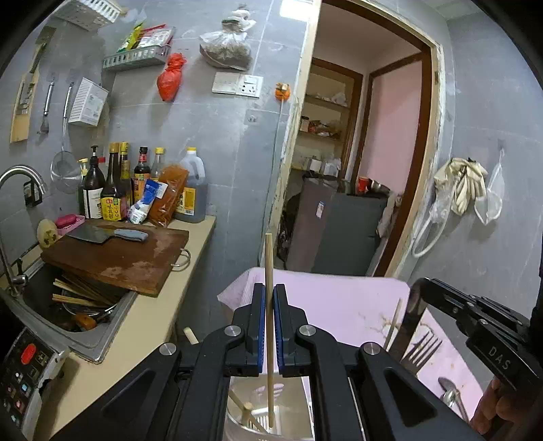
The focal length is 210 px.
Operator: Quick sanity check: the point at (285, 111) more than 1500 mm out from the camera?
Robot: nope
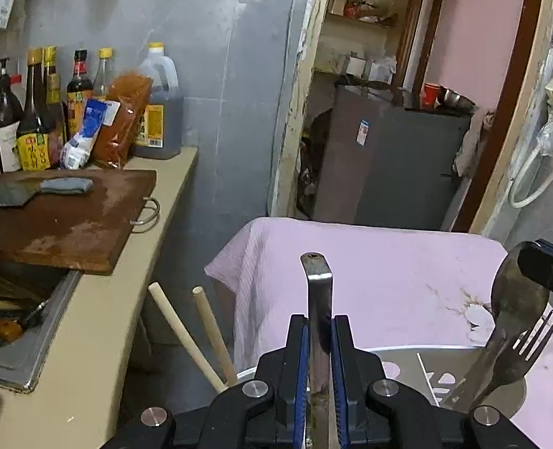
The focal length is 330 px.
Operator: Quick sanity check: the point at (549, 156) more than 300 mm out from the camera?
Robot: yep
